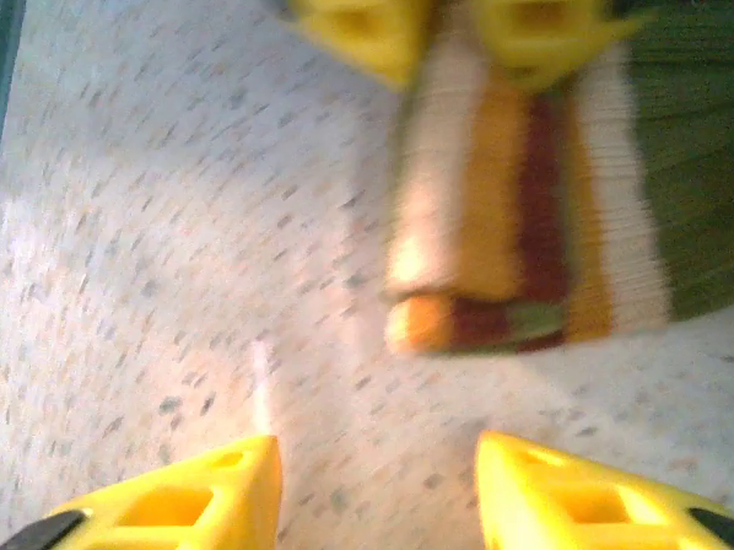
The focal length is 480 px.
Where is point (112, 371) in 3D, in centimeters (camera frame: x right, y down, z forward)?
(-6.5, 2.5, 12.3)

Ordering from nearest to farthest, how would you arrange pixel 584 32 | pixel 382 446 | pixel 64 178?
pixel 584 32
pixel 382 446
pixel 64 178

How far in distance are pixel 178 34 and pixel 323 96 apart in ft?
0.198

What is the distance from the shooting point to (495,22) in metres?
0.078

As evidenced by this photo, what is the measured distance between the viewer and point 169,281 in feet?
0.415

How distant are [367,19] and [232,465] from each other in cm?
8.2

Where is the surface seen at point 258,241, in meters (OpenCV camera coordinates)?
(-0.028, -0.009, 0.124)

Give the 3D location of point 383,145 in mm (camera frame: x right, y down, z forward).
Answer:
(4, -33, 123)

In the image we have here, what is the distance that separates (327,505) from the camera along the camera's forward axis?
0.100m

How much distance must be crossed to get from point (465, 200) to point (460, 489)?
5.7 cm

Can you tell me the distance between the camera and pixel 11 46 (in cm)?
17.5

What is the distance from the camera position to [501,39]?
0.081 meters

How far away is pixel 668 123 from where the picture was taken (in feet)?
0.311

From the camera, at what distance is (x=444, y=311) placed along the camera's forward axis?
78 mm

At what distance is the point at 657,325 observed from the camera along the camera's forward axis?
0.304 ft

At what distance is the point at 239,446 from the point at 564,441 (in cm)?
6.1

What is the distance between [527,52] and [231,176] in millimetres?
82

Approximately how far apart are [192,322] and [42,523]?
0.206 ft

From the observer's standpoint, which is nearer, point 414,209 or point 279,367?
point 414,209

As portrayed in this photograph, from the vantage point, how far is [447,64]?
0.292ft

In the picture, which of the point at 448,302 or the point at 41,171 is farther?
the point at 41,171

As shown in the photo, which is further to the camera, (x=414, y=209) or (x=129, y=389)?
(x=129, y=389)

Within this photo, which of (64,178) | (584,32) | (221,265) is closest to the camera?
(584,32)
